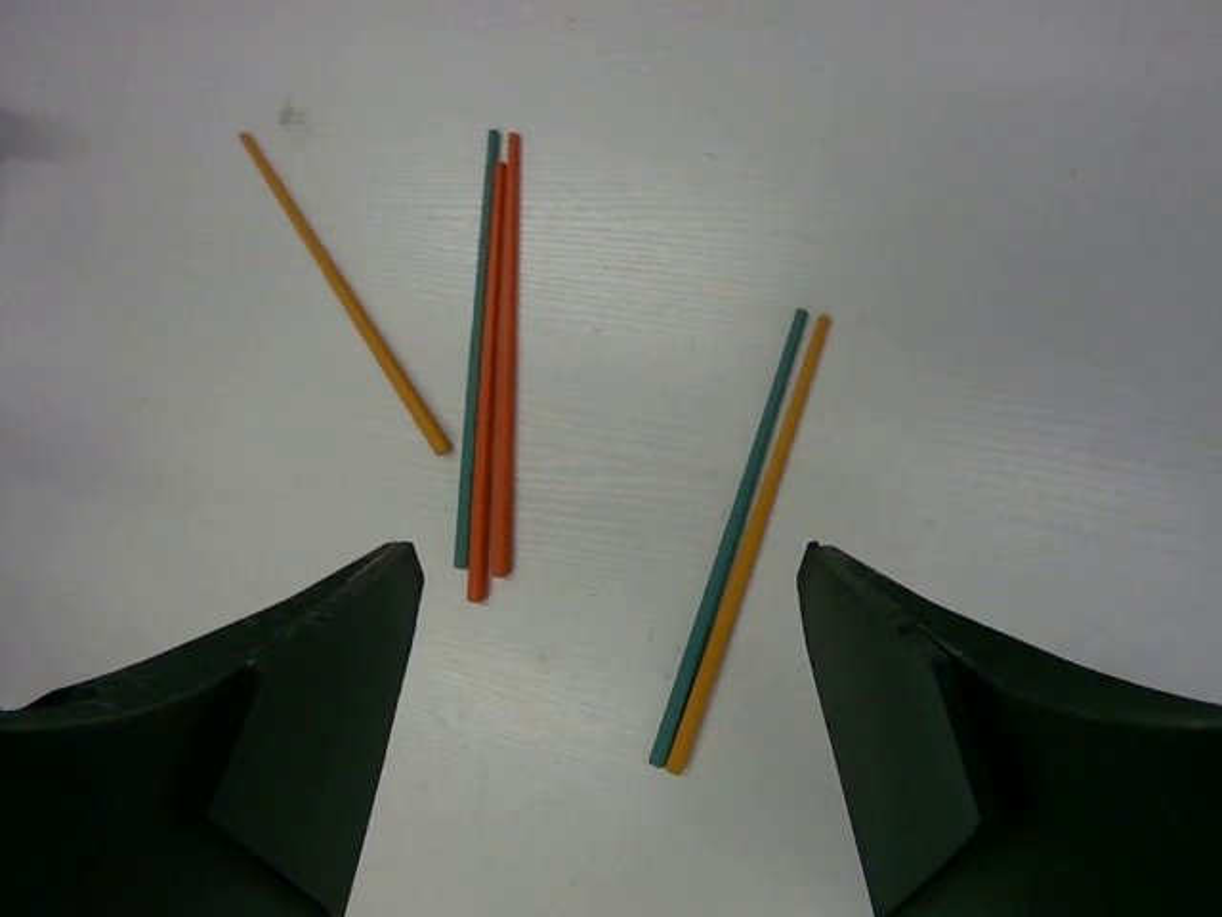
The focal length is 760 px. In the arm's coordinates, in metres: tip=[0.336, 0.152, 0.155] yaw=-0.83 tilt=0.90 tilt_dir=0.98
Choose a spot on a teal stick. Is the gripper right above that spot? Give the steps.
Teal stick: at (736, 524)
Going straight down, the gripper lands at: (722, 512)
Gap right in the picture ≈ 0.005 m
Gap up in the picture ≈ -0.005 m
Picture right, in the arm's axes = (cos(yaw), sin(yaw)) = (cos(-0.83), sin(-0.83)) = (0.675, -0.738)
Picture up, in the arm's axes = (-sin(yaw), cos(yaw)) = (0.738, 0.675)
Move = gap right × picture right + gap up × picture up = 0.005 × (0.675, -0.738) + (-0.005) × (0.738, 0.675) = (0.000, -0.007) m
Target = tip + move = (0.336, 0.152) + (0.000, -0.007) = (0.336, 0.145) m
Distance to move = √(0.000² + (-0.007)²) = 0.007 m
Lined up (within 0.02 m)? 0.007 < 0.02, so yes
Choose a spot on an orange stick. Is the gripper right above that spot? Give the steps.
Orange stick: at (482, 488)
Going straight down, the gripper lands at: (722, 512)
Gap right in the picture ≈ -0.101 m
Gap up in the picture ≈ 0.010 m
Picture right, in the arm's axes = (cos(yaw), sin(yaw)) = (cos(-0.83), sin(-0.83)) = (0.675, -0.738)
Picture up, in the arm's axes = (-sin(yaw), cos(yaw)) = (0.738, 0.675)
Move = gap right × picture right + gap up × picture up = -0.101 × (0.675, -0.738) + 0.010 × (0.738, 0.675) = (-0.061, 0.081) m
Target = tip + move = (0.336, 0.152) + (-0.061, 0.081) = (0.275, 0.233) m
Distance to move = √((-0.061)² + 0.081²) = 0.101 m
Lined up (within 0.02 m)? 0.101 ≥ 0.02, so no
